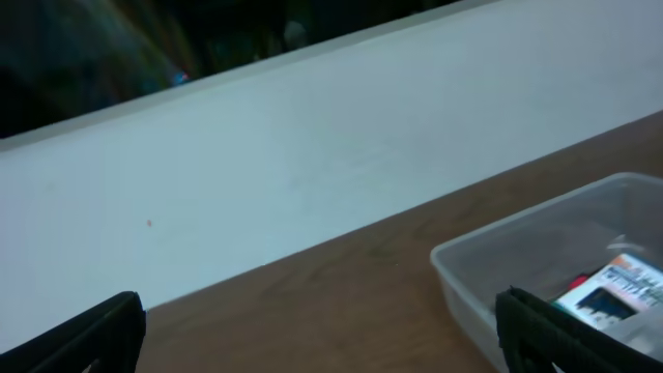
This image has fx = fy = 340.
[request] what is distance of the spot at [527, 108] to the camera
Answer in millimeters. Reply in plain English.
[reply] The distance from the camera to the spot at [527, 108] is 757mm.
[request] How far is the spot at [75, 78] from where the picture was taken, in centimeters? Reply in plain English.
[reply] Along the camera's viewing axis, the spot at [75, 78] is 52.9cm out.
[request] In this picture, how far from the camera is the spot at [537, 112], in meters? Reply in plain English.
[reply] The distance from the camera to the spot at [537, 112] is 0.769m.
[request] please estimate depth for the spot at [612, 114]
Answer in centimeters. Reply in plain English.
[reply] The spot at [612, 114] appears at a camera distance of 83.6cm.
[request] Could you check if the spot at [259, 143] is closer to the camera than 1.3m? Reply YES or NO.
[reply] YES.
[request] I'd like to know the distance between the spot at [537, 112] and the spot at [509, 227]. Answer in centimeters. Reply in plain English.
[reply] The spot at [537, 112] and the spot at [509, 227] sit about 46.0cm from each other.
